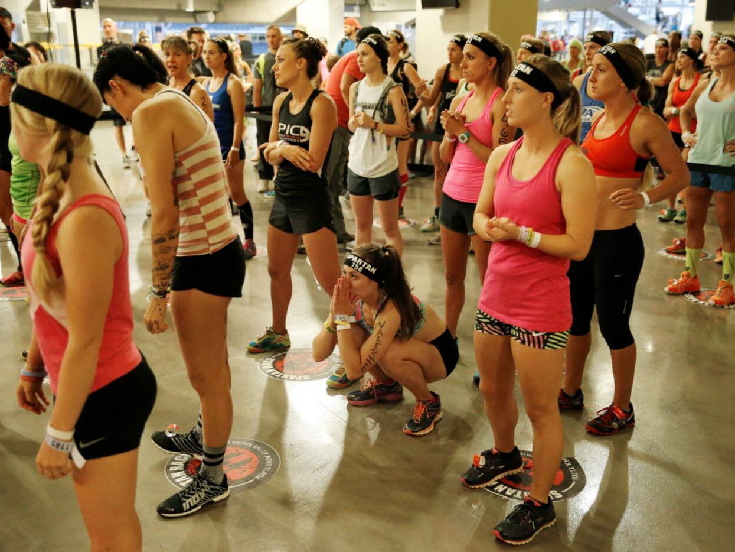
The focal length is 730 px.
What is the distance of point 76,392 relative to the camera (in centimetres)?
156

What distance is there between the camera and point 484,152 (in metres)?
3.42

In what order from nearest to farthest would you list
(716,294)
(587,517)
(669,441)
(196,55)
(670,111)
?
1. (587,517)
2. (669,441)
3. (716,294)
4. (670,111)
5. (196,55)

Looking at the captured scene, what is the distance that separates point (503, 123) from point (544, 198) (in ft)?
4.06

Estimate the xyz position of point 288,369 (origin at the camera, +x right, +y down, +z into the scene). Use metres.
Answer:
(-0.42, 0.49, 3.83)

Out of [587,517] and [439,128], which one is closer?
[587,517]

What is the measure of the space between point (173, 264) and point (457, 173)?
162 cm

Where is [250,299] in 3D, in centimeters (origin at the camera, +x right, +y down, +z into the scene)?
(-78, 15, 484)

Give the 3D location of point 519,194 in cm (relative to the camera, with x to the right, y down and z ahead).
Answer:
(48, -26, 228)

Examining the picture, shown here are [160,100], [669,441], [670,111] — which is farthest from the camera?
[670,111]

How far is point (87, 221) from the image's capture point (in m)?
1.54

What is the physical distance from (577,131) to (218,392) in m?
1.50

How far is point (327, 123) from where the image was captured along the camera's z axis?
3579 mm

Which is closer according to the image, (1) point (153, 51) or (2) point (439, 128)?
(1) point (153, 51)

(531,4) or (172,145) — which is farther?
(531,4)

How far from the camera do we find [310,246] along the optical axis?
3737 mm

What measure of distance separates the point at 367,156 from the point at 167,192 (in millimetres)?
2355

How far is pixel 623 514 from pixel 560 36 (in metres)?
23.4

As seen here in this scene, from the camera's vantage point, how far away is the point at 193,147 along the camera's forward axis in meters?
2.29

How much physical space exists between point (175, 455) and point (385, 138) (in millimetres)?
2373

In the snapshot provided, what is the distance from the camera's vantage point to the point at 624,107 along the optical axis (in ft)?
9.75

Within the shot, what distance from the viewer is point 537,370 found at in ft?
7.65

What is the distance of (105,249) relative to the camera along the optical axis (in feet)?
5.10
